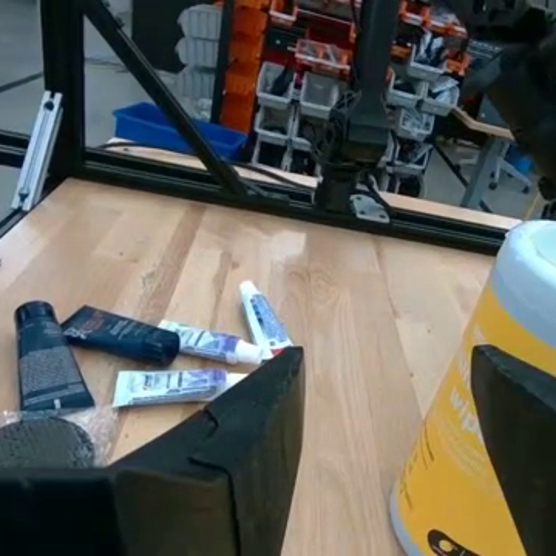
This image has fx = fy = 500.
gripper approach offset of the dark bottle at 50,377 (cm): 21.3
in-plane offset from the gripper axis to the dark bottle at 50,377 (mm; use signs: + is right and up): [-218, -135]
